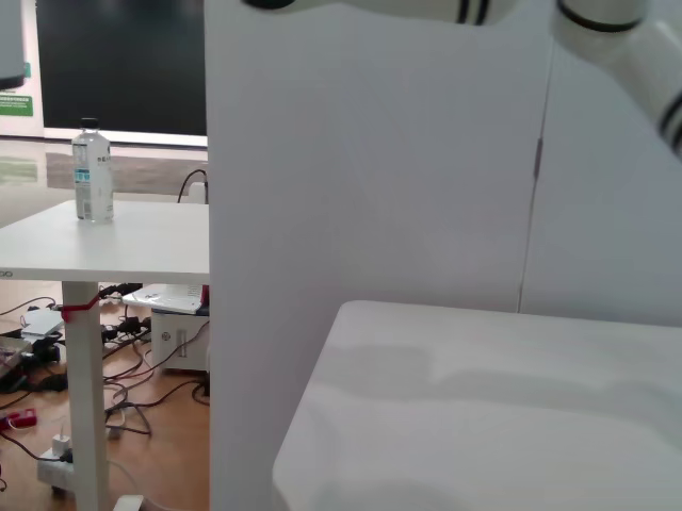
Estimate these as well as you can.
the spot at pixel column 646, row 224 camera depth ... 742 millimeters.
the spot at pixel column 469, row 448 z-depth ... 452 millimeters.
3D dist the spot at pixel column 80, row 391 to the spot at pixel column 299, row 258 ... 669 millimeters.
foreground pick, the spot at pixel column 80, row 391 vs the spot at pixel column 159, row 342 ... The spot at pixel column 80, row 391.
